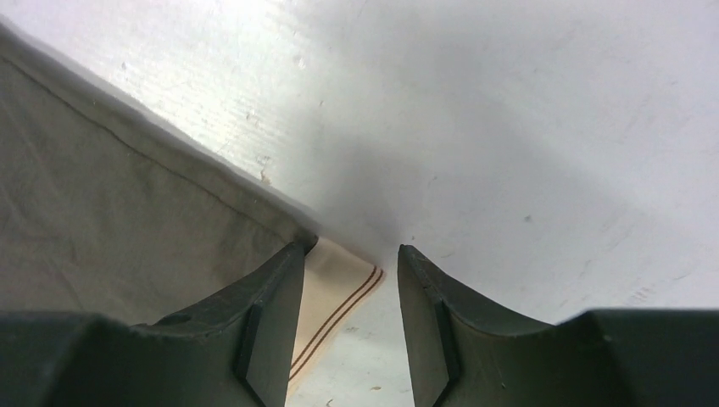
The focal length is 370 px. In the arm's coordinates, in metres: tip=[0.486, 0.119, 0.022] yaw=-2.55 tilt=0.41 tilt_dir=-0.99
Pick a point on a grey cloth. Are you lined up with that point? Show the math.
Grey cloth: pixel (136, 225)
Spot straight below the gripper: (349, 241)
Error right in the image ≈ -0.088 m
Error up in the image ≈ 0.007 m
Image right, in the arm's axes = (cos(yaw), sin(yaw)) = (cos(-2.55), sin(-2.55)) = (-0.830, -0.558)
Image up, in the arm's axes = (-sin(yaw), cos(yaw)) = (0.558, -0.830)
Move = error right × image right + error up × image up = -0.088 × (-0.830, -0.558) + 0.007 × (0.558, -0.830) = (0.077, 0.043) m
Target = tip + move = (0.486, 0.119) + (0.077, 0.043) = (0.563, 0.162) m
Distance to move = √(0.077² + 0.043²) = 0.088 m
Lined up (within 0.02 m)? 0.088 ≥ 0.02, so no
